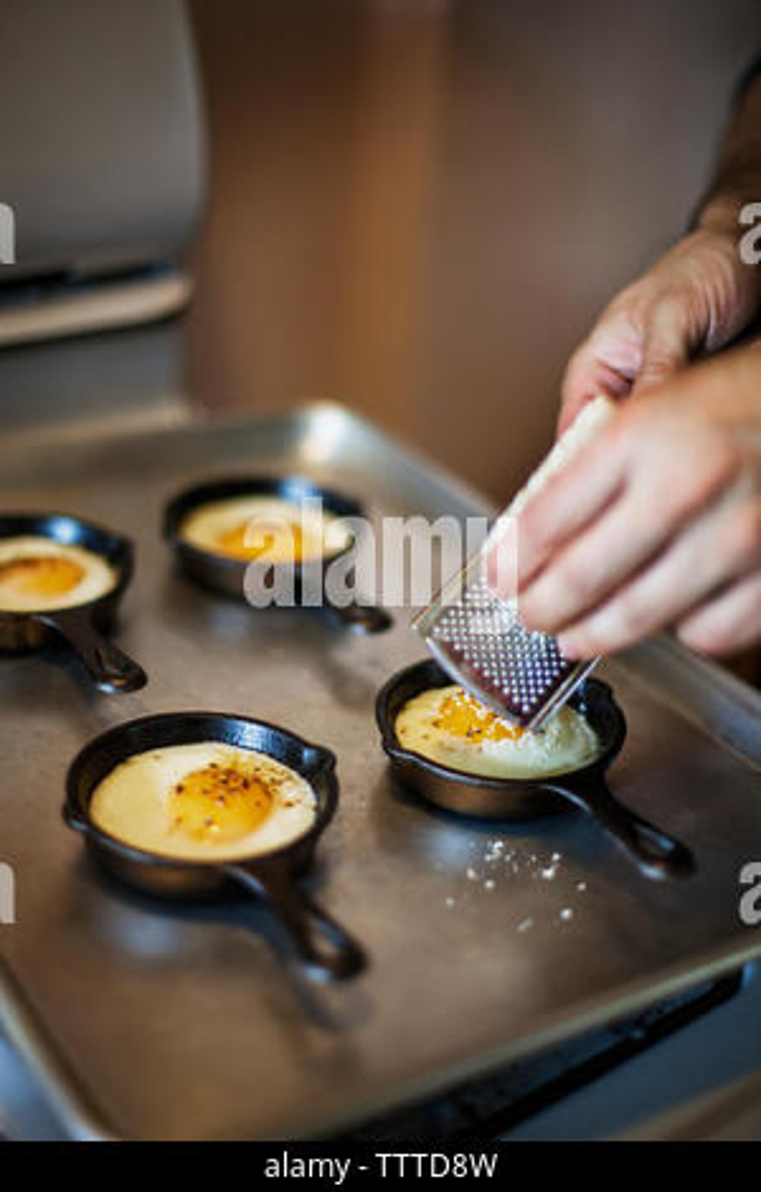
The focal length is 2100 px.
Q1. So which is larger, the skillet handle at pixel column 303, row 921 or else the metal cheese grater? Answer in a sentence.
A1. my pick is the metal cheese grater

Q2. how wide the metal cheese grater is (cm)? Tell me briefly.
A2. About 6.6 centimeters.

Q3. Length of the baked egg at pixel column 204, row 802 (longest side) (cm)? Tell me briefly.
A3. Around 8.3 centimeters long.

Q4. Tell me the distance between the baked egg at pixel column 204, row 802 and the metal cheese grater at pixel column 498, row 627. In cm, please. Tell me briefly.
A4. roughly 13.3 centimeters

